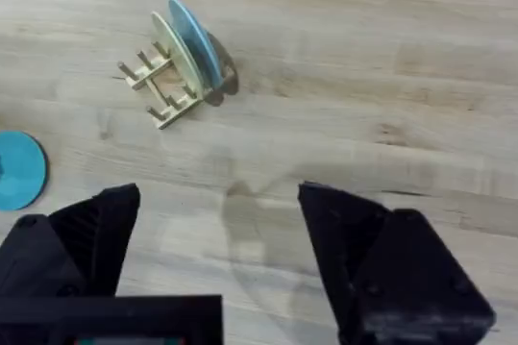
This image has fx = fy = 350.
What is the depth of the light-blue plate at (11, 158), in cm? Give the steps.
True size ≈ 11.3 cm
Edge pixels: (10, 132), (10, 209)
Apparent size = 209 - 132 = 77 px
Depth = focal length · true size / apparent size = 350 · 11.3 / 77 = 51.4 cm
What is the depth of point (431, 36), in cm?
44.5
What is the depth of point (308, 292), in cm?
44.9
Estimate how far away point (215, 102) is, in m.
0.477
